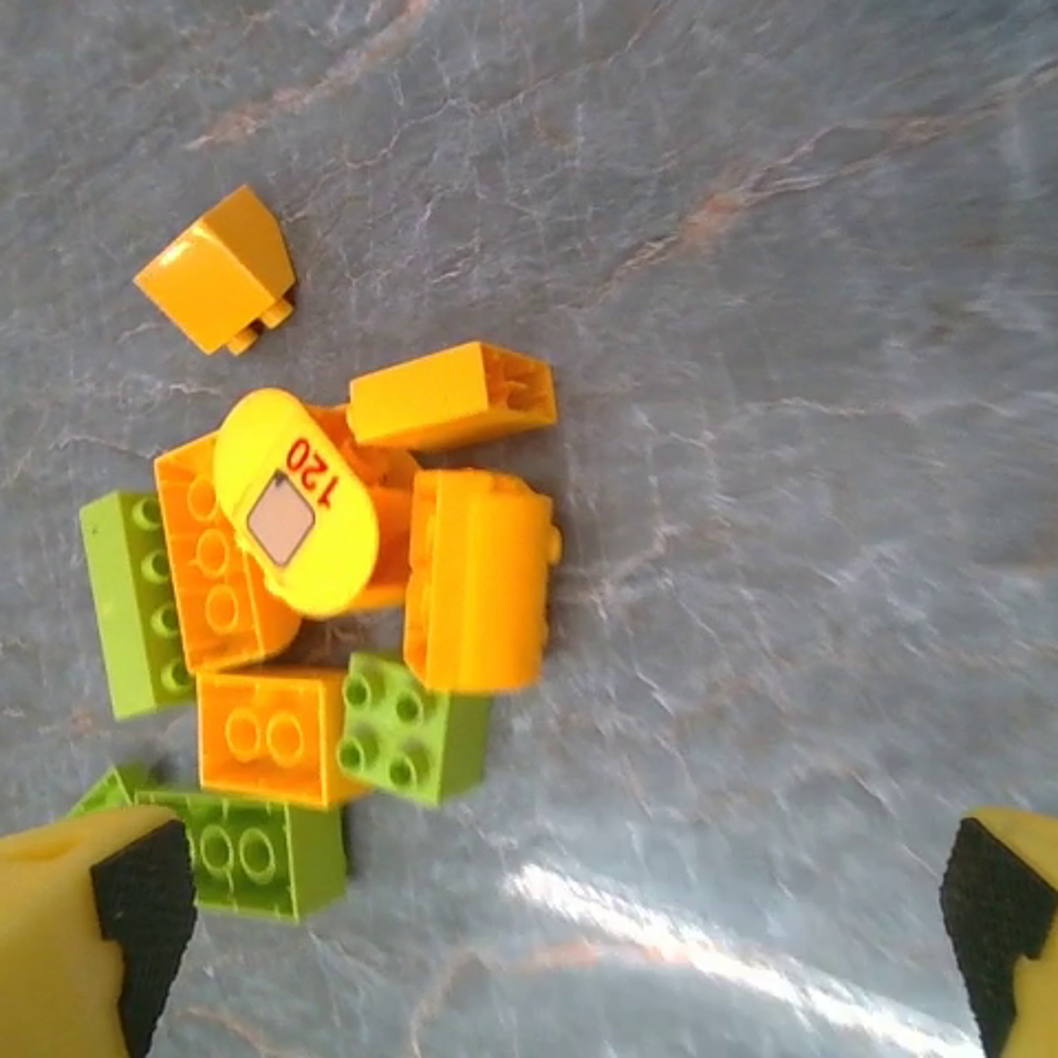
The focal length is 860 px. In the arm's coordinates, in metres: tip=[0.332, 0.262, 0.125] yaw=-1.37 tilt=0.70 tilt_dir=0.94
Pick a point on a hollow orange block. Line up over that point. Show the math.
Hollow orange block: pixel (270, 726)
Going straight down, the gripper lands at: (810, 705)
Gap right in the image: about -0.137 m
Gap up in the image: about -0.012 m
Image right, in the arm's axes = (cos(yaw), sin(yaw)) = (cos(-1.37), sin(-1.37)) = (0.199, -0.980)
Image up, in the arm's axes = (-sin(yaw), cos(yaw)) = (0.980, 0.199)
Move = gap right * image right + gap up * image up = -0.137 * (0.199, -0.980) + (-0.012) * (0.980, 0.199) = (-0.039, 0.132) m
New position = tip + move = (0.332, 0.262) + (-0.039, 0.132) = (0.293, 0.394) m
Length of the move = sqrt((-0.039)^2 + 0.132^2) = 0.138 m
Lined up to begin with (within 0.02 m)? 0.138 >= 0.02, so no
